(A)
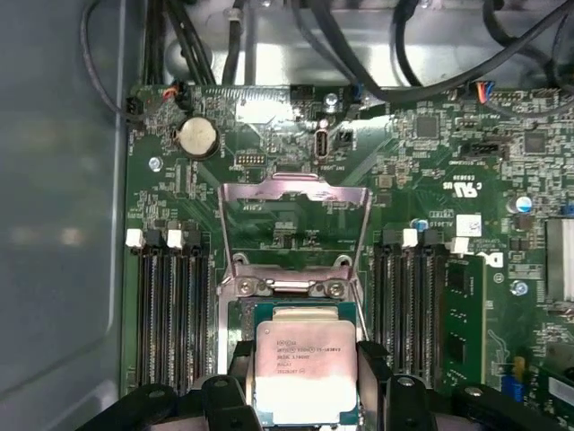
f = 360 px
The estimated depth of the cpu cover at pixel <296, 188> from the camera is 7.5 inches.
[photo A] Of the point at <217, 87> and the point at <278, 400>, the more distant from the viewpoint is the point at <217, 87>.
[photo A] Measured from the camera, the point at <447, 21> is 8.1 inches away.
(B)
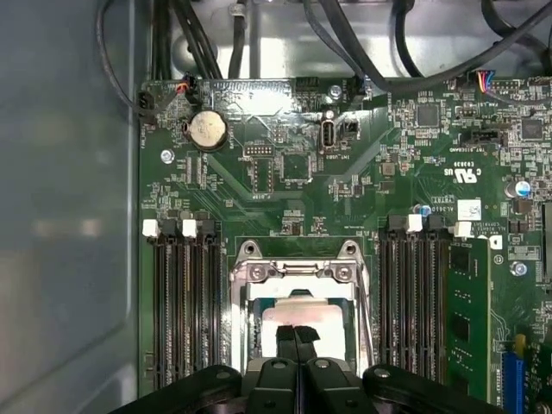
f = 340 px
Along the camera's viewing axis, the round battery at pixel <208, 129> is 7.4 inches out.
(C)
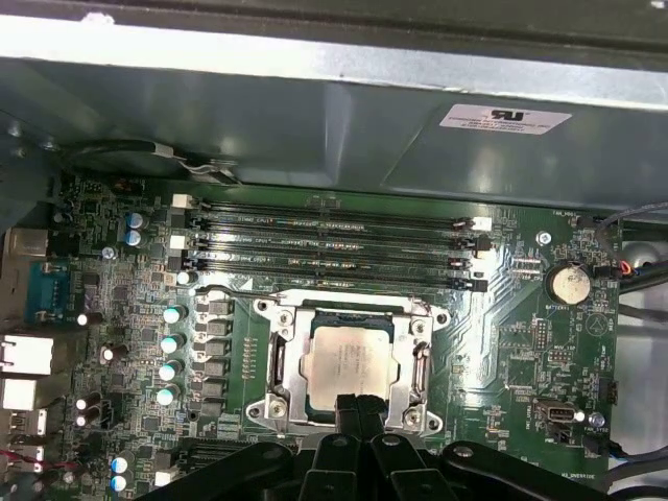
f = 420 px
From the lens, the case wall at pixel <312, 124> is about 5.1 inches away.
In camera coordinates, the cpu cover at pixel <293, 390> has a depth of 8.3 inches.
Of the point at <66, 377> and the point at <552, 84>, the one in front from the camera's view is the point at <552, 84>.
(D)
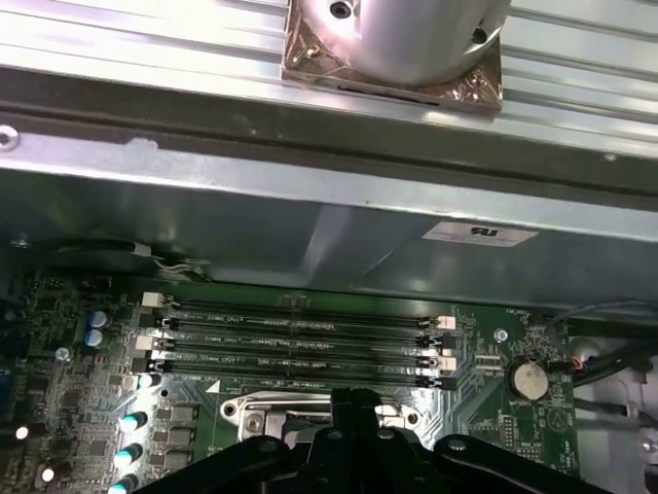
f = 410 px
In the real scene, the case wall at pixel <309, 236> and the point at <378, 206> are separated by 2.7 inches, point to point.
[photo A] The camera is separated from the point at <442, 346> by 7.0 inches.
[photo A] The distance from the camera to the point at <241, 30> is 8.3 inches.
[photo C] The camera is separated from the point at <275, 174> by 8.0 inches.
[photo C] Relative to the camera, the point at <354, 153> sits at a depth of 6.1 inches.
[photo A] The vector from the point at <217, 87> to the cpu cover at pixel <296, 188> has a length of 2.8 inches.
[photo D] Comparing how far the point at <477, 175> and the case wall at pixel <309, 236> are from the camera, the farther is the case wall at pixel <309, 236>.
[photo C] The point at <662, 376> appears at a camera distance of 9.2 inches.
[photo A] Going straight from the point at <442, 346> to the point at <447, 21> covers 7.2 inches.
